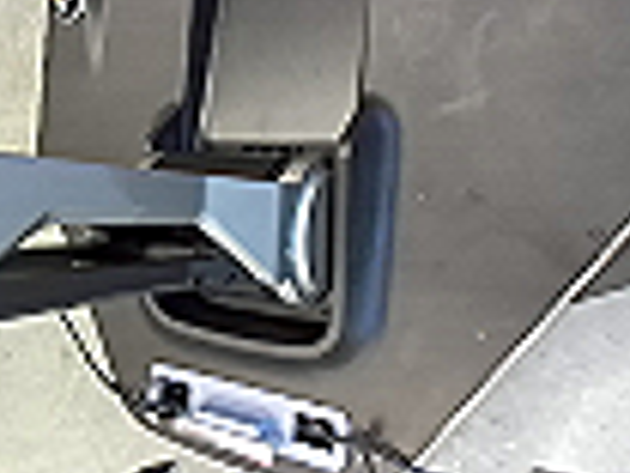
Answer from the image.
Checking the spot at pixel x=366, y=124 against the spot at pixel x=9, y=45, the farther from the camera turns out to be the spot at pixel x=9, y=45.
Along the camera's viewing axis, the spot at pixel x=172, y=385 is 22 inches out.
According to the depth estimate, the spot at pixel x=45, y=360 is 47 inches from the camera.
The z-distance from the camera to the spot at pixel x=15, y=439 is 50 inches.
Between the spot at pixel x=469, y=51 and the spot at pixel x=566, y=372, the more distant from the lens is the spot at pixel x=566, y=372.
